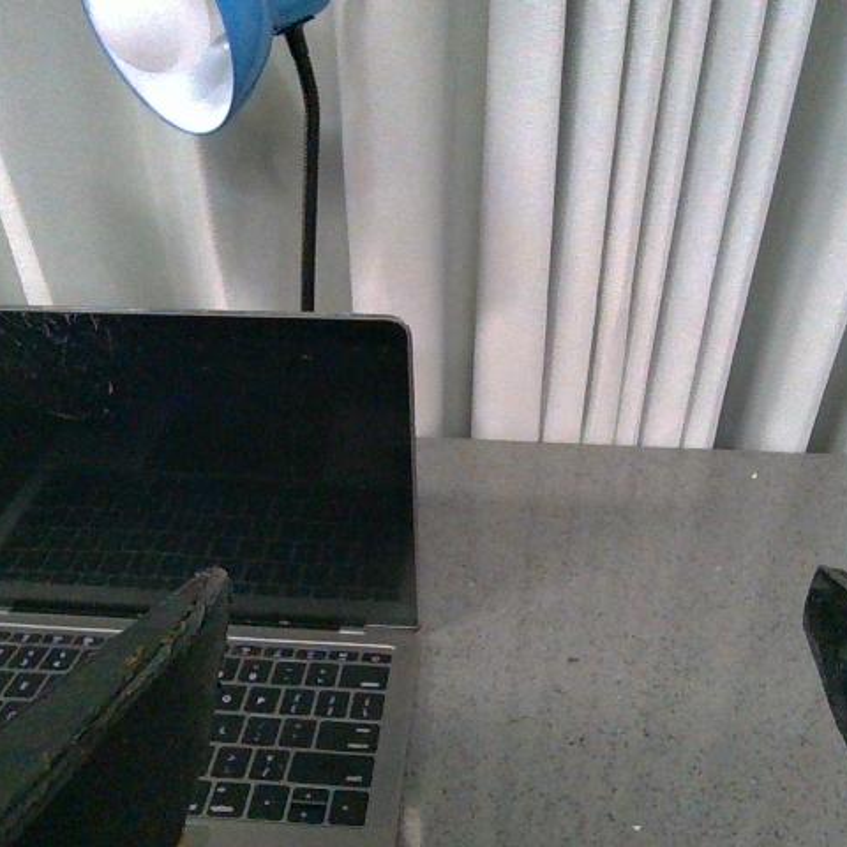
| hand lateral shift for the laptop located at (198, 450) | left 135 millimeters |
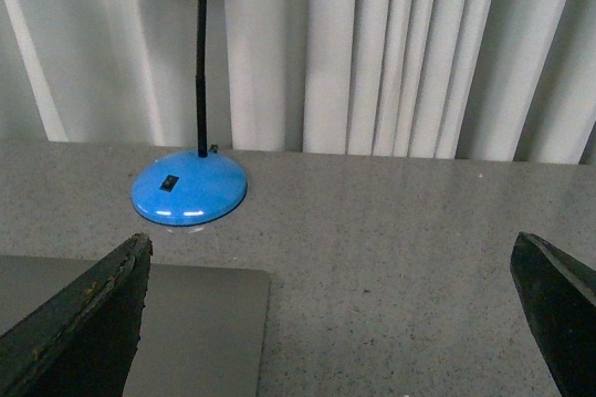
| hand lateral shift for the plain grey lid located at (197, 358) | left 81 millimeters |
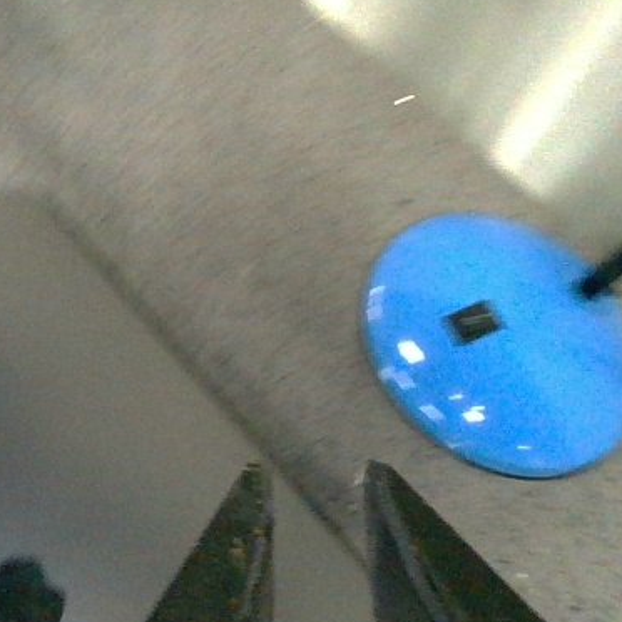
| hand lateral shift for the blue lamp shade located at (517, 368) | right 106 millimeters |
